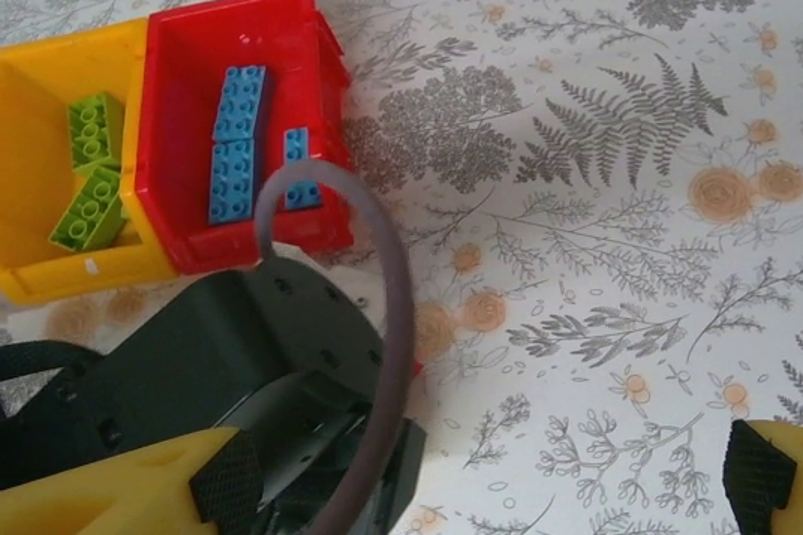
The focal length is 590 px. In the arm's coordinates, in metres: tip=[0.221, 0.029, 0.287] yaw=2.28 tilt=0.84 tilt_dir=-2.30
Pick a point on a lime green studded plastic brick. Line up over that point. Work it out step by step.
Lime green studded plastic brick: pixel (92, 222)
Spot straight below the gripper: (552, 465)
Offset right in the image: about -0.323 m
Offset up in the image: about 0.167 m
Image right, in the arm's axes = (cos(yaw), sin(yaw)) = (cos(2.28), sin(2.28)) = (-0.651, 0.759)
Image up, in the arm's axes = (-sin(yaw), cos(yaw)) = (-0.759, -0.651)
Move = offset right * image right + offset up * image up = -0.323 * (-0.651, 0.759) + 0.167 * (-0.759, -0.651) = (0.084, -0.354) m
Goal = tip + move = (0.221, 0.029) + (0.084, -0.354) = (0.305, -0.325) m
Length of the move = sqrt(0.084^2 + (-0.354)^2) = 0.364 m
Lined up already (within 0.02 m)? 0.364 >= 0.02, so no
